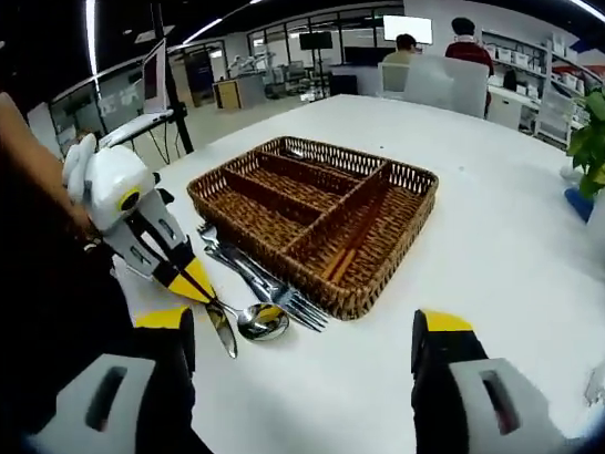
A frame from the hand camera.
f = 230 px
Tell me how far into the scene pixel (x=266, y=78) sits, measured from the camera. 490.7 cm
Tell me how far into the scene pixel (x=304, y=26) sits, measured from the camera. 458.4 cm
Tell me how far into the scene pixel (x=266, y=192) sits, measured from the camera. 35.6 cm
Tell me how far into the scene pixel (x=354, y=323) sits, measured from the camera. 22.9 cm
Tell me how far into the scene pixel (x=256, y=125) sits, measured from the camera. 78.5 cm
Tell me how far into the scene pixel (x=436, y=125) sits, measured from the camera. 65.8 cm
